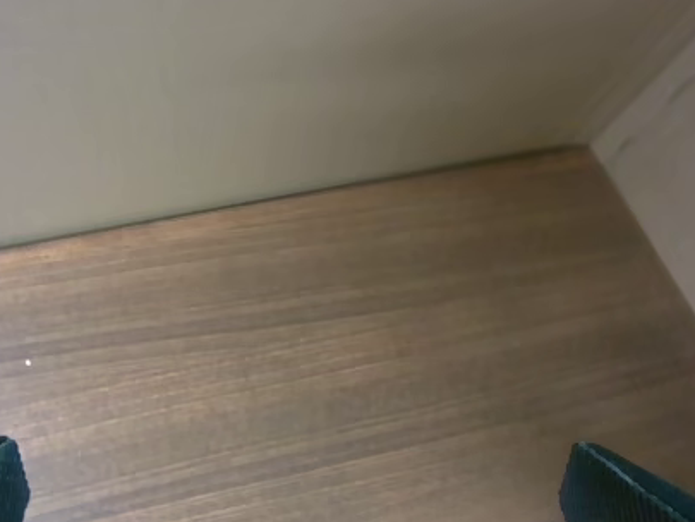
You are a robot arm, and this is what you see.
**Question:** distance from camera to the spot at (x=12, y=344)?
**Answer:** 42.3 cm

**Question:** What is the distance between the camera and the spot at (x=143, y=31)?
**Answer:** 32.1 cm

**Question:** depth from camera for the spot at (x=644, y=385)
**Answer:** 53.5 cm

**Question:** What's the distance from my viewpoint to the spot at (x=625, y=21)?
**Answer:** 48.4 cm

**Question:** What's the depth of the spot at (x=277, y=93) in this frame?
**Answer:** 41.1 cm

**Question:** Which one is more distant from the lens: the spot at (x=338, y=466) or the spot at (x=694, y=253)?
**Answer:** the spot at (x=694, y=253)

